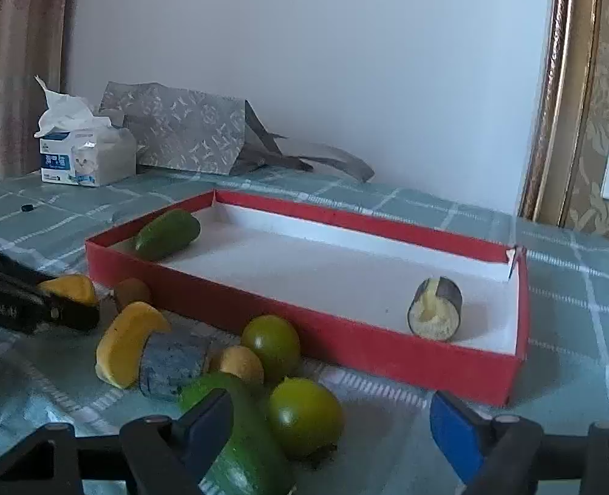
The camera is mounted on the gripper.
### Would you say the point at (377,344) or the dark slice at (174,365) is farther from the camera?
the point at (377,344)

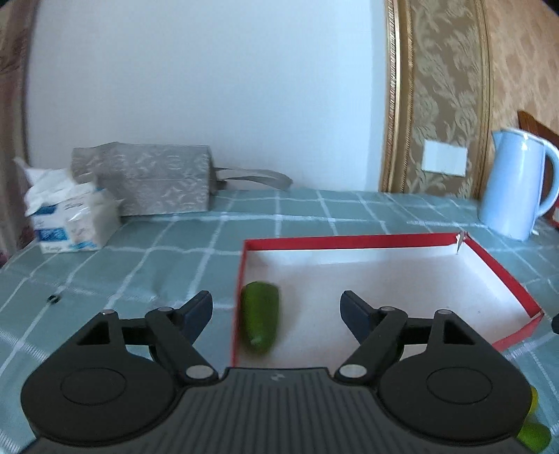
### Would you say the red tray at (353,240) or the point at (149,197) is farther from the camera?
the point at (149,197)

